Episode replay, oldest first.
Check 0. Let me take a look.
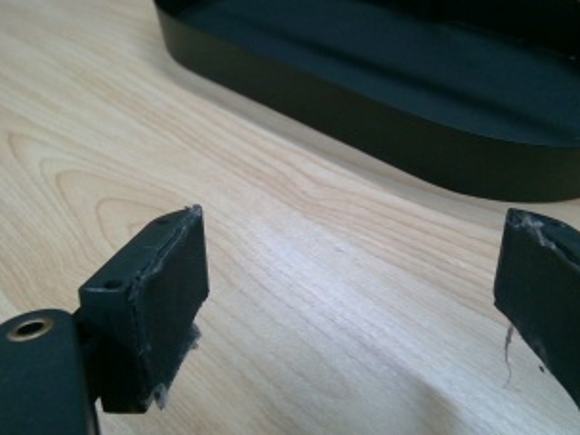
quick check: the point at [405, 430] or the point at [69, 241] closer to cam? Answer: the point at [405, 430]
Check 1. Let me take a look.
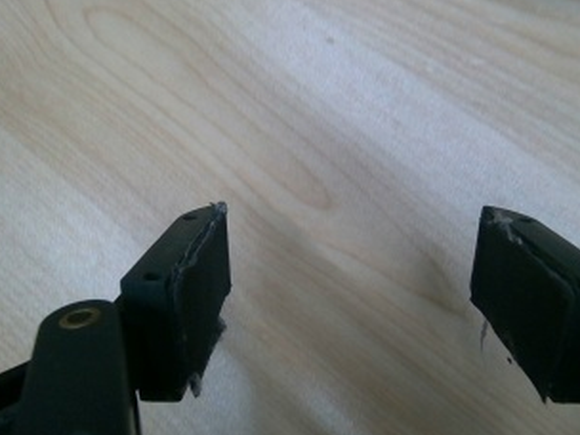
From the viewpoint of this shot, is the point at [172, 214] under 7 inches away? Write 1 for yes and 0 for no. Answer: 1
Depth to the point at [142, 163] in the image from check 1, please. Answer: 5.1 inches
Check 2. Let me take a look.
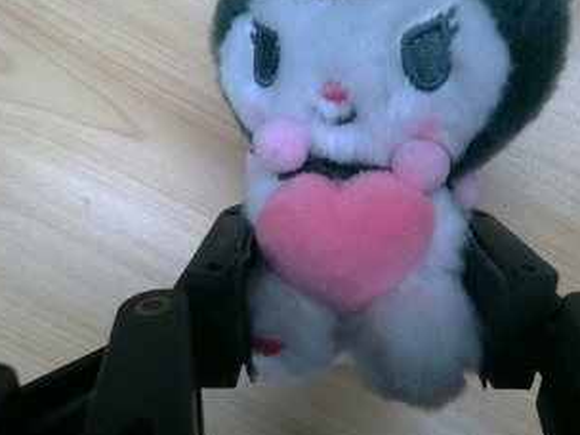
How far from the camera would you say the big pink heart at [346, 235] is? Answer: 2.5 inches
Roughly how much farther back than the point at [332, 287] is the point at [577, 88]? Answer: 2.2 inches
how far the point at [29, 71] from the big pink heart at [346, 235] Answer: 5.2 inches
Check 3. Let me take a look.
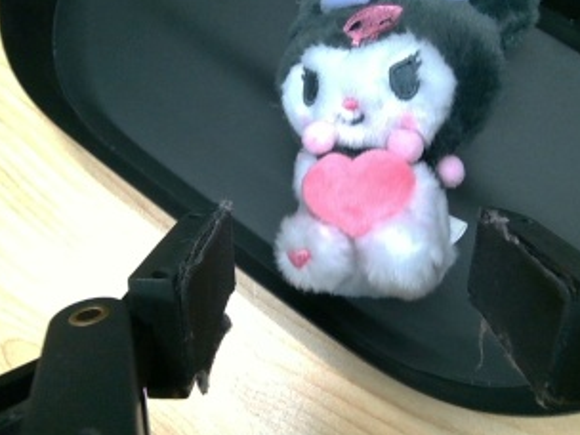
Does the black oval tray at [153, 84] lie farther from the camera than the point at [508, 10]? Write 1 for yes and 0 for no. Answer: 1
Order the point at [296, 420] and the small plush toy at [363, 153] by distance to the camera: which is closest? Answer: the small plush toy at [363, 153]
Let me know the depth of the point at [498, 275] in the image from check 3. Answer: 3.4 inches
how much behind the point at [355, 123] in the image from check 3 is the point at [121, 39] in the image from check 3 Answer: 3.0 inches
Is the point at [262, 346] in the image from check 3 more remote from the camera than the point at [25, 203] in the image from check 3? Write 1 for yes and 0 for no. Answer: 0
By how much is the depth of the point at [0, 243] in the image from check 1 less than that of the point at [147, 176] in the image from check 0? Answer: 2.2 inches
